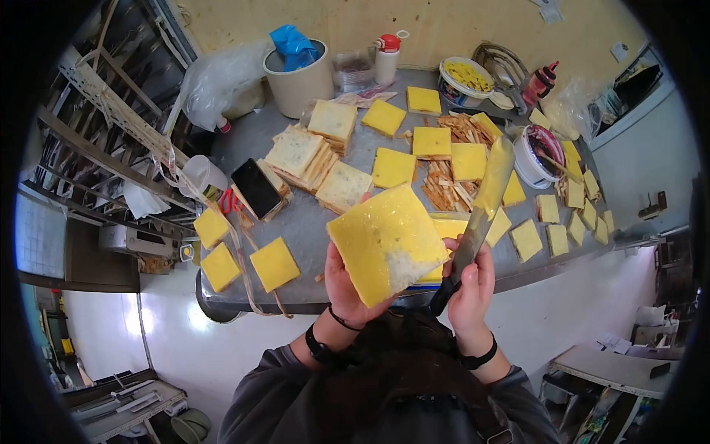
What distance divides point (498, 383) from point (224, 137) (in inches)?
39.19

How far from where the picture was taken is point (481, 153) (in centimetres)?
55.4

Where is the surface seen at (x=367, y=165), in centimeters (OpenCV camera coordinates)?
(1.7, -17.4, 61.2)

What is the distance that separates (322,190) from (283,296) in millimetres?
285

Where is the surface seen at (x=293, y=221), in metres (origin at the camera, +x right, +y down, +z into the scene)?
(-0.180, -0.019, 0.590)

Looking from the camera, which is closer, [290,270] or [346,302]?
[346,302]

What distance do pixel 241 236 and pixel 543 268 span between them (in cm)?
93.7

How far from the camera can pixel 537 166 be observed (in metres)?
0.53

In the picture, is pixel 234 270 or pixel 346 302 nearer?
pixel 346 302

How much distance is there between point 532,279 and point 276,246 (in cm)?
75.3

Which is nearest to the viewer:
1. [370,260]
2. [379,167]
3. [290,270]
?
[370,260]

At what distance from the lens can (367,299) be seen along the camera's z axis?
24.1cm

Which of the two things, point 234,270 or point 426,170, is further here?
point 426,170

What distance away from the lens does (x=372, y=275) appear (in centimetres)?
24.5

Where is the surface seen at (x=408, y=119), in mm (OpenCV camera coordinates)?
(153, -350, 660)

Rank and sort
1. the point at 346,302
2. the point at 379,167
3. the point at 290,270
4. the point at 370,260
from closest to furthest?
the point at 370,260 → the point at 346,302 → the point at 290,270 → the point at 379,167

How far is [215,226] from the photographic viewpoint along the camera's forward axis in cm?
55.3

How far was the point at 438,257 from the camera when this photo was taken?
23.4 cm

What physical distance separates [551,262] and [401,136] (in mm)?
657

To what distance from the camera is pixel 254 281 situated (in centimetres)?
56.1

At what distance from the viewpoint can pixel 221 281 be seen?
21.06 inches

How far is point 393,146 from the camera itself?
2.054ft

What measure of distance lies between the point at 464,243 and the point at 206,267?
0.64 meters
